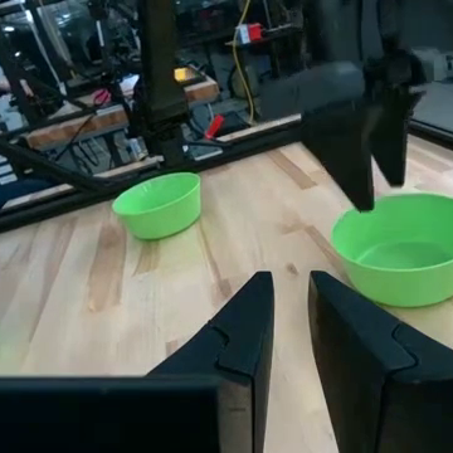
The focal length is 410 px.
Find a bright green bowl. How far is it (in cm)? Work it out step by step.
Location: (169, 212)
Opposite edges: (121, 220), (199, 194)
Size in the image = sqrt((199 - 121)^2 + (220 - 194)^2) = 82 px
True size ≈ 10.0 cm
Depth = focal length * true size / size in the image = 410 * 10.0 / 82 = 50.0 cm
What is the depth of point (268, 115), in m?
0.239
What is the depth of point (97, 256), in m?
0.521
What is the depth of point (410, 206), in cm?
37.6
